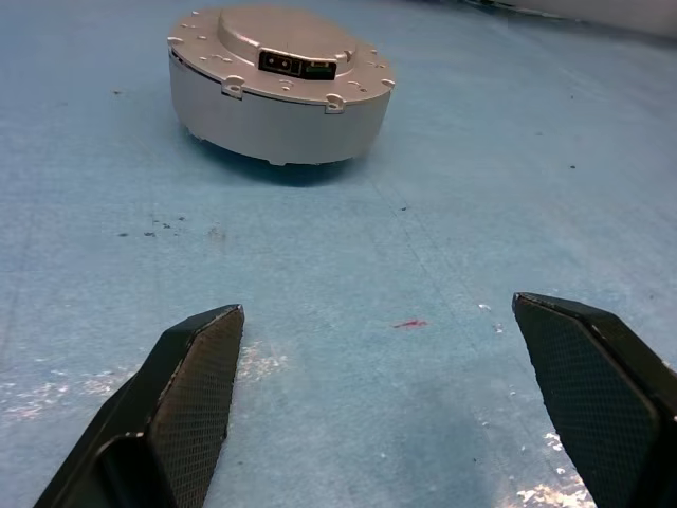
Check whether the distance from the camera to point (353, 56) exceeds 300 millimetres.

Nope

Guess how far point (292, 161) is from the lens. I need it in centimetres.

16.5

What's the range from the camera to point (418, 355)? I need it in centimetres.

12.5

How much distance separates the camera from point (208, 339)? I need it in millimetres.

82

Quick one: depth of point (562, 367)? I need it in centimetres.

8.3

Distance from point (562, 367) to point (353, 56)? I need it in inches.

5.7

